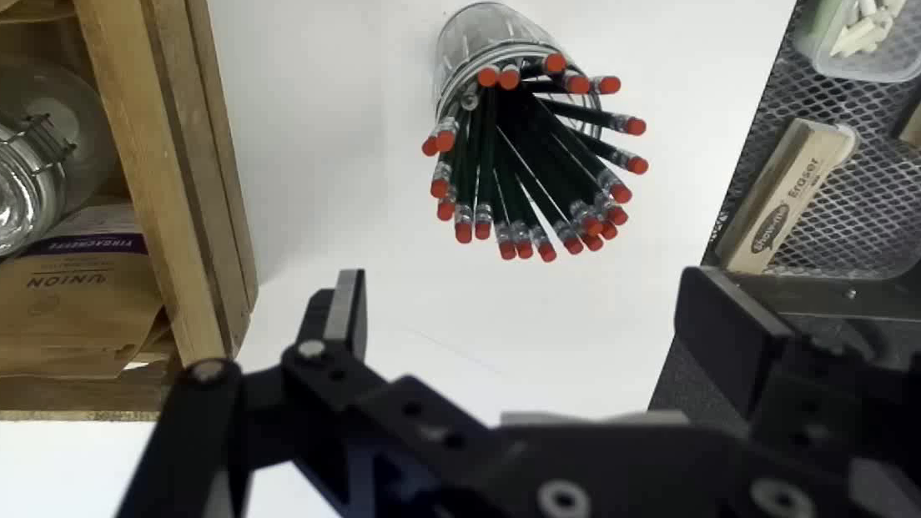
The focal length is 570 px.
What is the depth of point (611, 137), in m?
0.431
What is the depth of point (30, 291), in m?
0.371
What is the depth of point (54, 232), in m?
0.418
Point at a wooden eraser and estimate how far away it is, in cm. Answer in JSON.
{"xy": [812, 149], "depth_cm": 49.4}
